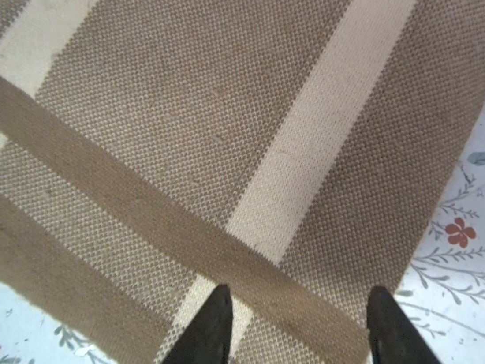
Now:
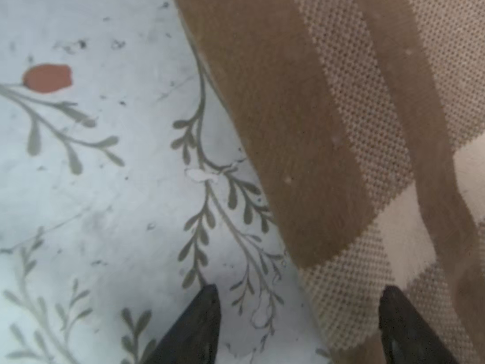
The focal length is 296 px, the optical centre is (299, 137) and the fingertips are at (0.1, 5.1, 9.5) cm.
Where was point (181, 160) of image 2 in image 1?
[68, 349]
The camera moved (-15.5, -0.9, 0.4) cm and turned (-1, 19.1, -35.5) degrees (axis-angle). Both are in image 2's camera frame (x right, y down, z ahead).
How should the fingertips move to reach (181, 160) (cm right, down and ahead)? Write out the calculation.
Same point in image 1: (68, 349)
Lens distortion: small
Corrected for the turn = (68, 349) rotated by (1, -19.1, 35.5) degrees = (-302, 149)
Shift in x = -302 - 181 = -483 px
Pixels from centre = -302 - 299 = -601 px
Depth = (focal length * move right - pixels from centre * move ahead) / shift = (296 * (-15.5) - (-601) * 0.4) / (-483) = (-4588 - (-240.4)) / (-483) = -4347.6 / (-483) = 9.0 cm
Right of the camera = (x - centre x) * depth / focal length = (181 - 299) * 9.0 / 296 = -3.6 cm
Down from the camera = (y - centre y) * depth / focal length = (160 - 137) * 9.0 / 296 = 0.7 cm
Offset = (right, down, depth) - fingertips = (-3.6, 0.7, 9.0) - (0.1, 5.1, 9.5) = (-3.7, -4.4, -0.5) cm
Is that point where the fingertips would close? no
